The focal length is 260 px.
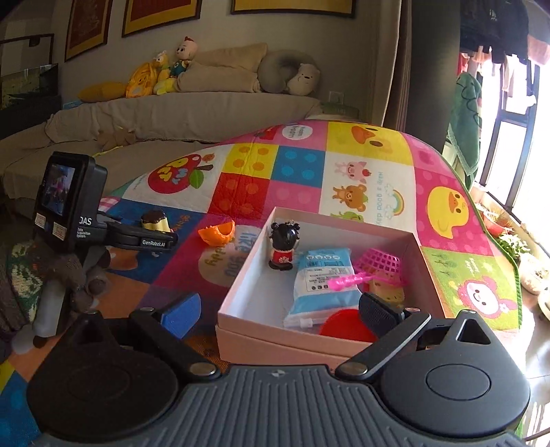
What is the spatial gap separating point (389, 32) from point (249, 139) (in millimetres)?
618

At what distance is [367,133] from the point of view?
0.558 meters

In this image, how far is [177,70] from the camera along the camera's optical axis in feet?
3.970

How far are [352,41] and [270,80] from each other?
50.7cm

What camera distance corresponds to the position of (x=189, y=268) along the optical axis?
322mm

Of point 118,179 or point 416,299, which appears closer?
point 416,299

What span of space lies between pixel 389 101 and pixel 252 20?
38.96 inches

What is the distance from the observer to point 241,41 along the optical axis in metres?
1.144

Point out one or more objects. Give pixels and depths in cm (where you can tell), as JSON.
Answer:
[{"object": "rainbow", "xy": [395, 203], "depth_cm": 47.1}, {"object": "box", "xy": [241, 296]}, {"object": "cloud panel", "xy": [241, 254]}]

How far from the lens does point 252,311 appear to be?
0.268 m

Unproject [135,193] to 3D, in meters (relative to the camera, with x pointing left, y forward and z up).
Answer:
(0.296, 0.467, 0.082)

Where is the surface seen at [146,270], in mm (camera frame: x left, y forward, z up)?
(176, 307, -50)

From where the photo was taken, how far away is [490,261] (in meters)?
0.391

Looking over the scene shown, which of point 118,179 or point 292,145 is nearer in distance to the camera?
point 292,145

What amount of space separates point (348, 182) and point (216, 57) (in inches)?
46.33

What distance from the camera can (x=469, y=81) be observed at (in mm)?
955

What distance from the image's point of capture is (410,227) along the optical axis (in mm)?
456

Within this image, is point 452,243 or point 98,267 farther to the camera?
point 452,243
